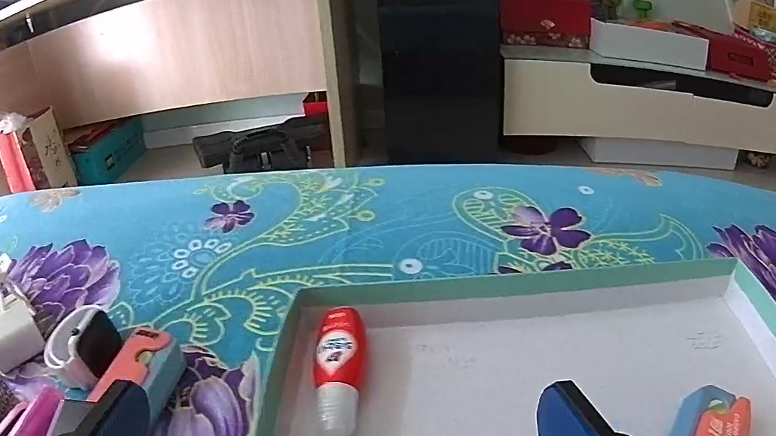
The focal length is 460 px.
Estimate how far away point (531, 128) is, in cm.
122.2
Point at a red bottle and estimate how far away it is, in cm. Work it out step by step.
Location: (340, 358)
Edge pixels: (313, 372), (362, 375)
Size in the image = sqrt((362 - 313)^2 + (375 - 372)^2) = 49 px
True size ≈ 2.3 cm
Depth = focal length * true size / size in the image = 460 * 2.3 / 49 = 21.6 cm
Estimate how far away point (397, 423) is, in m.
0.205
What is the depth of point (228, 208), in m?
0.378
